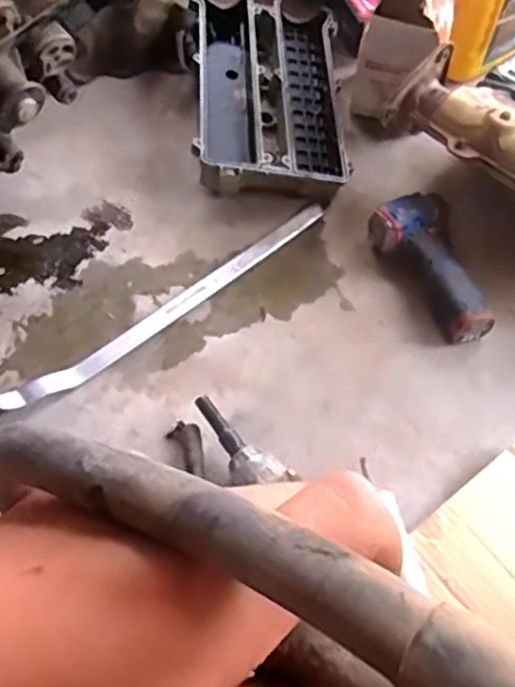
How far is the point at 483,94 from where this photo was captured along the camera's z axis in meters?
0.861

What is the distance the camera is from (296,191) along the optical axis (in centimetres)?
91.6

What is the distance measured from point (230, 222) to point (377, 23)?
1.157 feet

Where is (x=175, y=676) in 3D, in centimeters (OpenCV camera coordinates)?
(-1.7, 7.0, 15.2)

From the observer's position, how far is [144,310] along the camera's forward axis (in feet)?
2.779

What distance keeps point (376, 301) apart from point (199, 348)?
0.226 meters

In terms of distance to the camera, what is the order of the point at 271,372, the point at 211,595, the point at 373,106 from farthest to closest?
the point at 373,106 > the point at 271,372 > the point at 211,595

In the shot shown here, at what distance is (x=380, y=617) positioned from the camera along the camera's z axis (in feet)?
0.407

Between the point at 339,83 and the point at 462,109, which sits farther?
the point at 339,83

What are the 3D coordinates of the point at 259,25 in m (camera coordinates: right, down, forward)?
(0.003, -0.477, 1.035)

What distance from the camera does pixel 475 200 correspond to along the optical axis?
936 millimetres

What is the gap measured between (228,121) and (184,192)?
11.4cm

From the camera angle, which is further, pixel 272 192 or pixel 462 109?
pixel 272 192

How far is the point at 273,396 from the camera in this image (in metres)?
0.800

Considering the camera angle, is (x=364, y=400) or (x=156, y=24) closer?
(x=364, y=400)

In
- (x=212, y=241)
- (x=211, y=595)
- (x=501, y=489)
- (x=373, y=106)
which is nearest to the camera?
(x=211, y=595)

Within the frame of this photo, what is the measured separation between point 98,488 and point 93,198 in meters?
0.820

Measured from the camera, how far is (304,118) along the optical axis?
39.61 inches

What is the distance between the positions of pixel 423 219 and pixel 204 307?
0.296 meters

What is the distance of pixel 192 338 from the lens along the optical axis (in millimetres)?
830

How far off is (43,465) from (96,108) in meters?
0.943

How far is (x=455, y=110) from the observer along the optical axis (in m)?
0.838

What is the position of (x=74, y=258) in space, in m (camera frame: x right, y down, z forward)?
(-0.230, -0.107, 0.880)
